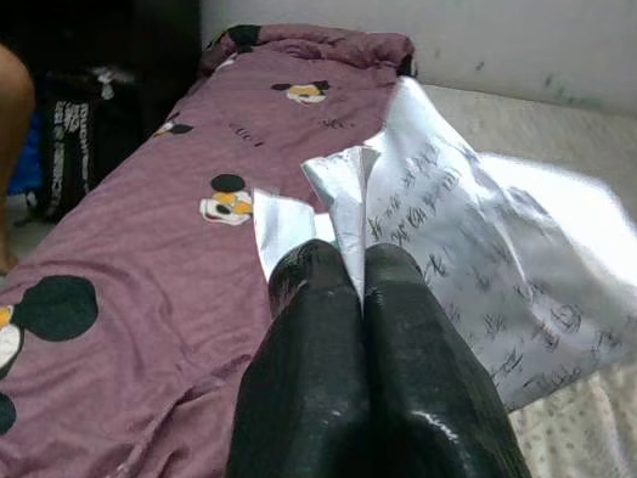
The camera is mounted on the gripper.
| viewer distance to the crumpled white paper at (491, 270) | 4 inches |
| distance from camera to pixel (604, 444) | 20 inches |
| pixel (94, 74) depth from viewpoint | 45 inches |
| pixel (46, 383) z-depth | 18 inches |
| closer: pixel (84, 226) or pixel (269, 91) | pixel (84, 226) |
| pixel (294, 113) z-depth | 40 inches |
